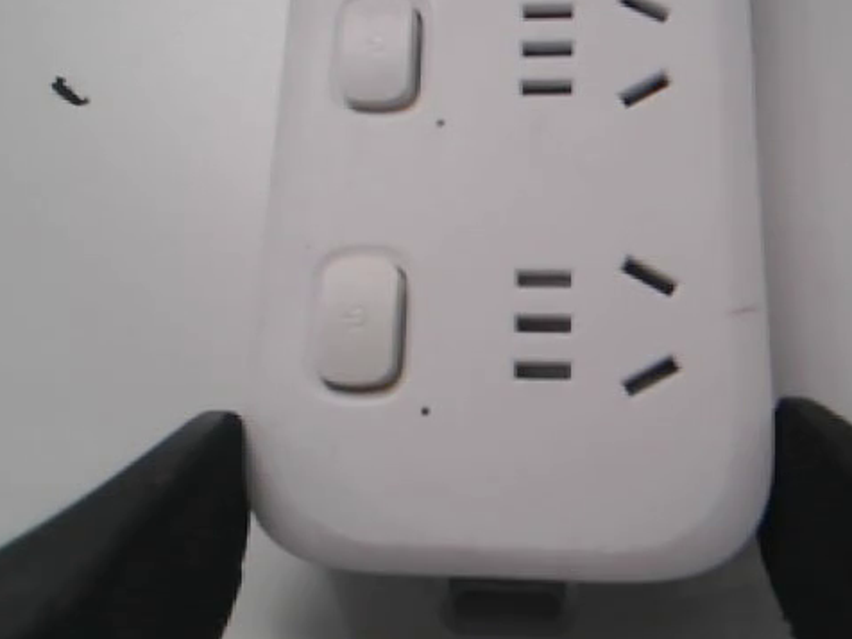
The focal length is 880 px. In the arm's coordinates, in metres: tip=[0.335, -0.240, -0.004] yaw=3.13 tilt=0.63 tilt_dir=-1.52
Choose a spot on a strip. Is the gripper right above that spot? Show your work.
Strip: pixel (518, 240)
Going straight down, the gripper lands at: (508, 506)
Error right in the picture ≈ 0.002 m
Error up in the picture ≈ 0.035 m
Picture right, in the arm's axes = (cos(yaw), sin(yaw)) = (cos(3.13), sin(3.13)) = (-1.000, 0.012)
Picture up, in the arm's axes = (-sin(yaw), cos(yaw)) = (-0.012, -1.000)
Move = error right × picture right + error up × picture up = 0.002 × (-1.000, 0.012) + 0.035 × (-0.012, -1.000) = (-0.002, -0.035) m
Target = tip + move = (0.335, -0.240) + (-0.002, -0.035) = (0.333, -0.275) m
Distance to move = √((-0.002)² + (-0.035)²) = 0.035 m
Lined up (within 0.02 m)? 0.035 ≥ 0.02, so no
